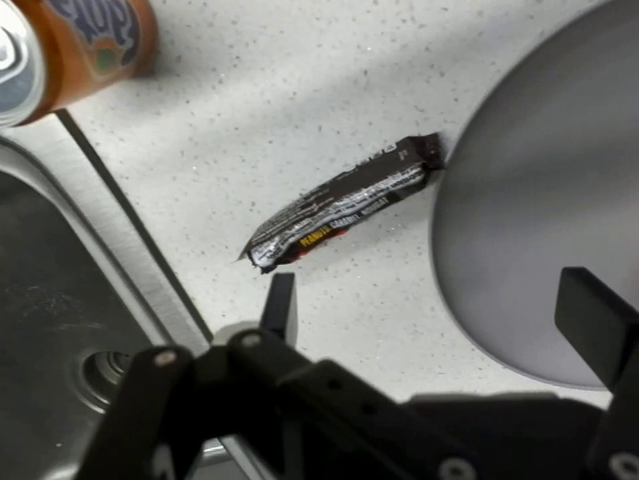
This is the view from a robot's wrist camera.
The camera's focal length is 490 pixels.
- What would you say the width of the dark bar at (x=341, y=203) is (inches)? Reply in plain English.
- The dark bar at (x=341, y=203) measures 1.2 in across.
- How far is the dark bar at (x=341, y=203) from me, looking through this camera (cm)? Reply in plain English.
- In this image, the depth of the dark bar at (x=341, y=203) is roughly 27.2 cm.
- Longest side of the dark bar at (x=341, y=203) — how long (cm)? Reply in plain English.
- The length of the dark bar at (x=341, y=203) is about 13.4 cm.
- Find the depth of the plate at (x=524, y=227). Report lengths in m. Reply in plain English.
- In this image, the depth of the plate at (x=524, y=227) is roughly 0.301 m.
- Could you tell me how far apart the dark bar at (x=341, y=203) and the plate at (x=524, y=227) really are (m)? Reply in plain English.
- Measured in 3D, the distance from the dark bar at (x=341, y=203) to the plate at (x=524, y=227) is 0.118 m.
